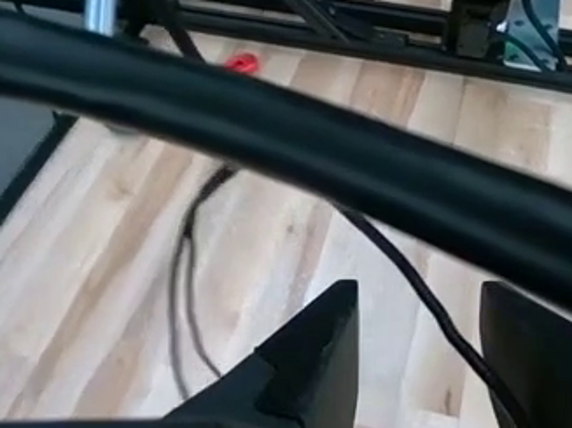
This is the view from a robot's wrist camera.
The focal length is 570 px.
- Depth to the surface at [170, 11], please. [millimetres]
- 626 mm
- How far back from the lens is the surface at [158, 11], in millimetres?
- 626 mm
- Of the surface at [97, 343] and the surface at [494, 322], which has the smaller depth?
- The surface at [494, 322]
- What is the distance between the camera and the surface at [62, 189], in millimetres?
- 535 mm
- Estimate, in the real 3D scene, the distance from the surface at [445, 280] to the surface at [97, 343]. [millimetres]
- 269 mm
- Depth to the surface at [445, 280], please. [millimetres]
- 437 mm
